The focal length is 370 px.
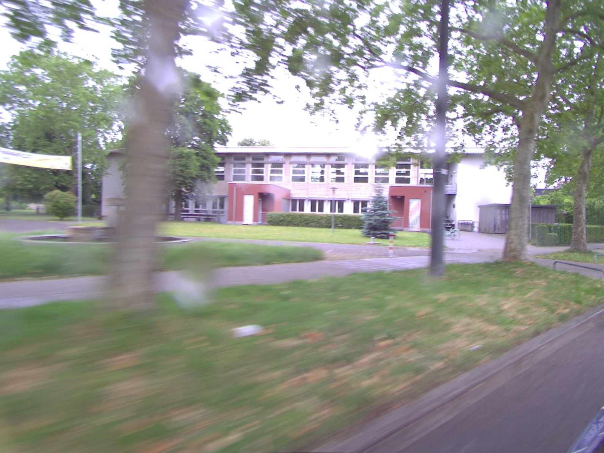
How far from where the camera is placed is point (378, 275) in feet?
28.4

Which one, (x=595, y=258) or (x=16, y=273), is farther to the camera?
(x=595, y=258)

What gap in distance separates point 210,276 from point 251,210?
1113 inches

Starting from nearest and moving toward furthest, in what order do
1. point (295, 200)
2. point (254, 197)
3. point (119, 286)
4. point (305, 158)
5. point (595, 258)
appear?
point (119, 286) < point (595, 258) < point (254, 197) < point (305, 158) < point (295, 200)

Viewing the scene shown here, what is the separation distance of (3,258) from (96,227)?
412cm

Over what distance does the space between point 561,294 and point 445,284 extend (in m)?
2.26

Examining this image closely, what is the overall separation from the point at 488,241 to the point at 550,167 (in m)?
5.93

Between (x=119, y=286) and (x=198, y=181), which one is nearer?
(x=119, y=286)

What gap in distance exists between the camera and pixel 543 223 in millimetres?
25095

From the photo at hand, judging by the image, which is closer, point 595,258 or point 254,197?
point 595,258

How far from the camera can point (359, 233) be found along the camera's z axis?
1031 inches

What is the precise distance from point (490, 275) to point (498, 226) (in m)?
25.4

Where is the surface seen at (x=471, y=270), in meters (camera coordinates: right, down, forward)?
(4.57, 1.14, 9.97)

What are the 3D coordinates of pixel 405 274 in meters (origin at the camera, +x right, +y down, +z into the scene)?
(2.64, 1.17, 9.51)

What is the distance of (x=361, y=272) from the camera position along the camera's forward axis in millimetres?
8937

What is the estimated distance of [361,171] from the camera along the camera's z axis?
168ft

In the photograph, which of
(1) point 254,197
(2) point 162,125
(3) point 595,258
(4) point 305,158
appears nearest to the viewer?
(2) point 162,125

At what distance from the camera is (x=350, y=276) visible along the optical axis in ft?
27.4

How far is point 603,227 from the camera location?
3465cm

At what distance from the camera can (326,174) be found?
4240 centimetres

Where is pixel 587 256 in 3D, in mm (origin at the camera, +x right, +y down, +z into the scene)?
(12611, 1290, 16206)

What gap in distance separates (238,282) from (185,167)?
27.4 m

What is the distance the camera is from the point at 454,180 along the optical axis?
41303 mm
